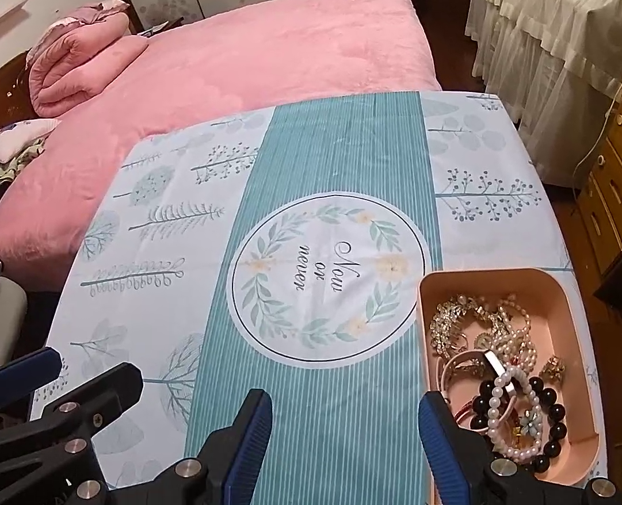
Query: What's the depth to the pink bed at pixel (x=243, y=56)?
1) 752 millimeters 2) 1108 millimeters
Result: 2) 1108 millimeters
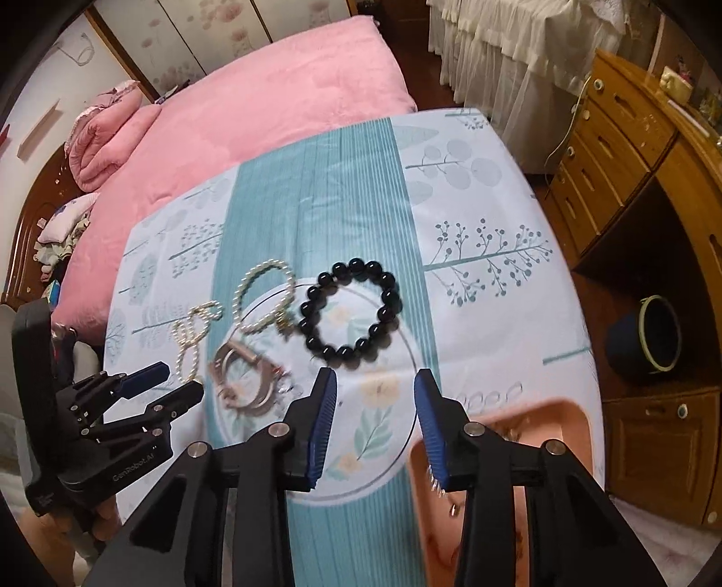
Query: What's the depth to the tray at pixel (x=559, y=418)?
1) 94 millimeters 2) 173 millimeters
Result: 2) 173 millimeters
